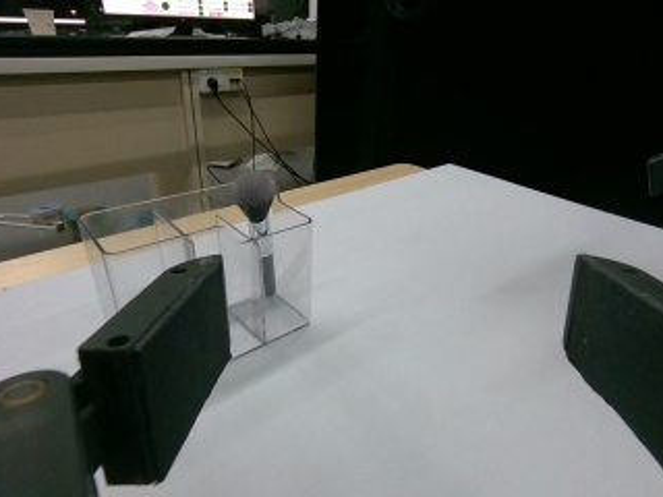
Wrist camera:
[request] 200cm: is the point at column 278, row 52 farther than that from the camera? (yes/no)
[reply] No.
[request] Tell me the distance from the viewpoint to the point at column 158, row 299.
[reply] 8cm.
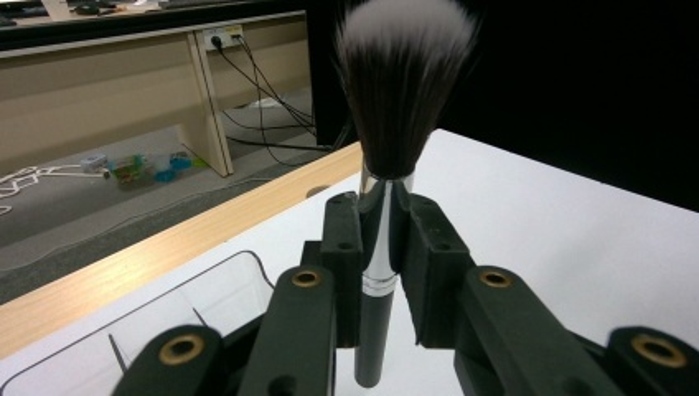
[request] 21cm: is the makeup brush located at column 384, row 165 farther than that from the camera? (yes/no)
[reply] No.
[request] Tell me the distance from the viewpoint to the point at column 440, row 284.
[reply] 8cm.
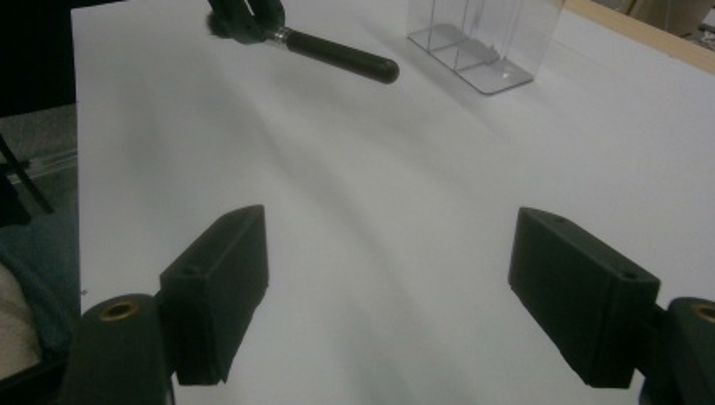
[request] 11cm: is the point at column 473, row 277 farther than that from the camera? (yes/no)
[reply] Yes.
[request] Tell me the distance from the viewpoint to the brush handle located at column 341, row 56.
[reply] 19cm.
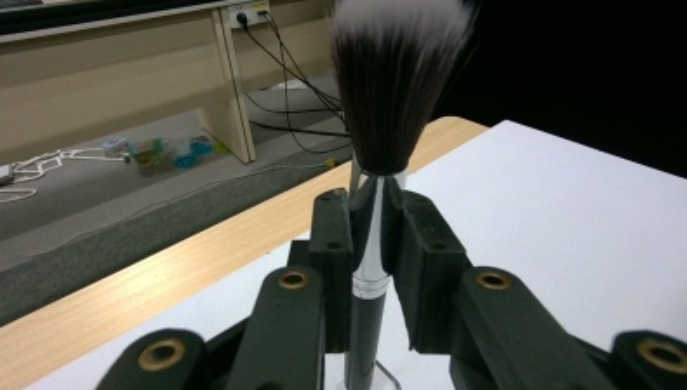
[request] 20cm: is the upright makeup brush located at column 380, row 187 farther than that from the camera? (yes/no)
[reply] No.
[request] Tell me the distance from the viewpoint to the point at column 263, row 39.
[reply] 153cm.
